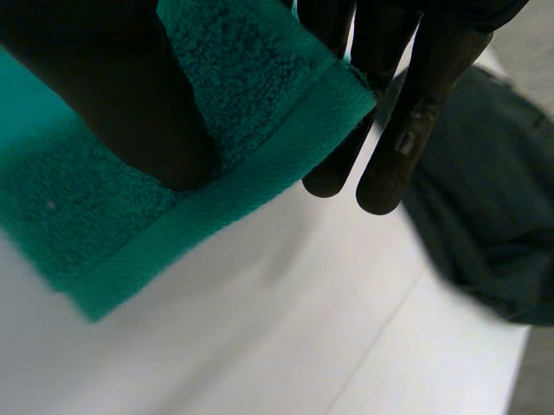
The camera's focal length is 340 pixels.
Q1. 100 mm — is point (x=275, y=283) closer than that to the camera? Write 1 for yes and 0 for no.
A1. 0

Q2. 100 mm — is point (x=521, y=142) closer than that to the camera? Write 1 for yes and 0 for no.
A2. 0

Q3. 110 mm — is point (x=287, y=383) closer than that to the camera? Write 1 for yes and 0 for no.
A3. 0

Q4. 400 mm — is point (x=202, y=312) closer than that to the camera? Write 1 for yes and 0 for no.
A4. 1

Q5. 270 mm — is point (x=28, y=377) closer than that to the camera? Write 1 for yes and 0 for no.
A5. 1

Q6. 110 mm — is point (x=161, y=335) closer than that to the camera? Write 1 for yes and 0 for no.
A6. 0

